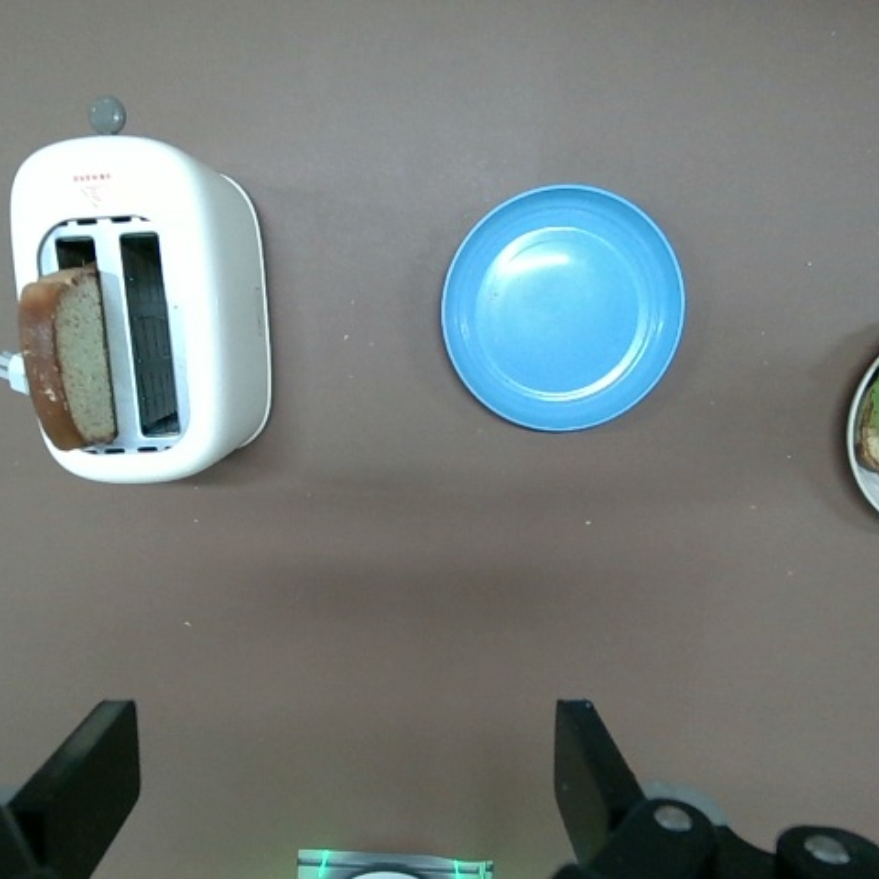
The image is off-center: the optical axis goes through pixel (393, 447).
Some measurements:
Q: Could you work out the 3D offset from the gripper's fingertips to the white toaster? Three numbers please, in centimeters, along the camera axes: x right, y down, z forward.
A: (-15.3, -21.2, 27.2)
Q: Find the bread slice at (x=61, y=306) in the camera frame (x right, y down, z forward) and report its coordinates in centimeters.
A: (-18.6, -7.9, 39.5)
